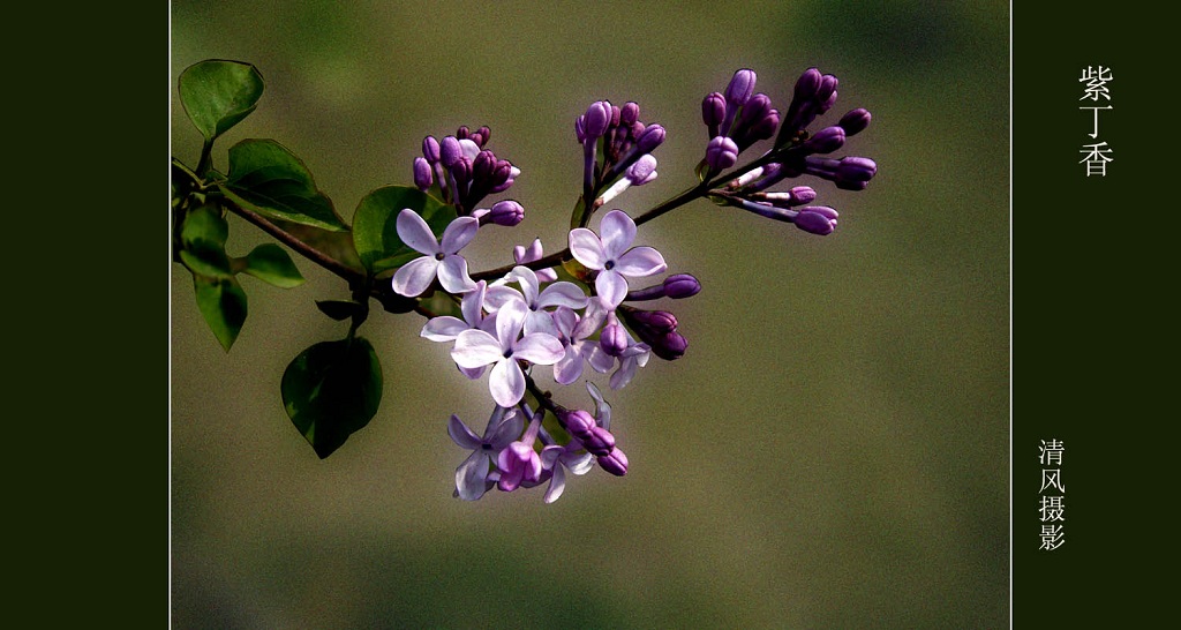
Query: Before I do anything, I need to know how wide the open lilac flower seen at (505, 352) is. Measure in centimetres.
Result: I'd estimate 1.5 centimeters.
